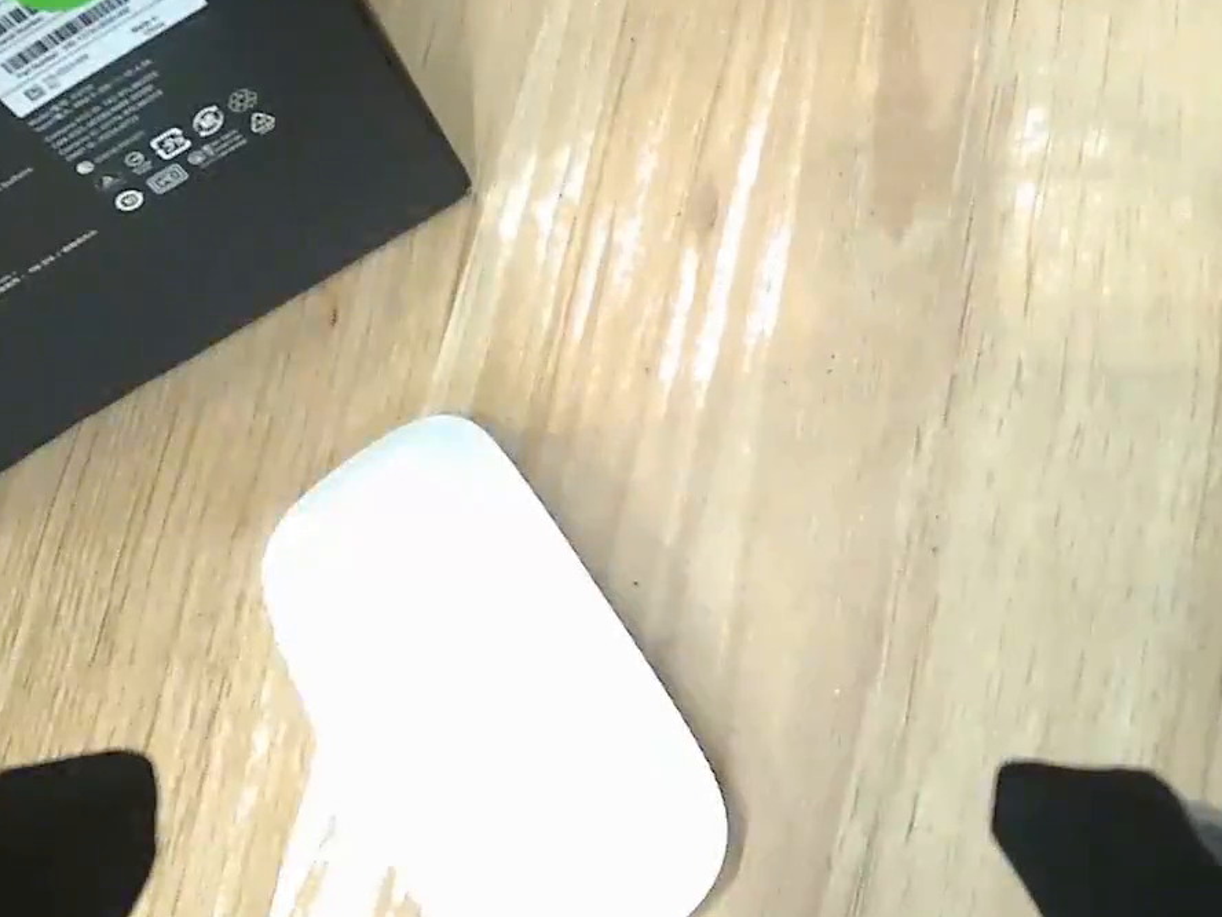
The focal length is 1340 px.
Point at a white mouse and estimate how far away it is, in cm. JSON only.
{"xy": [504, 737], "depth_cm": 24.7}
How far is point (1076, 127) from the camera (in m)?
0.271
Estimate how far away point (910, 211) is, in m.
0.273
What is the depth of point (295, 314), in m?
0.303
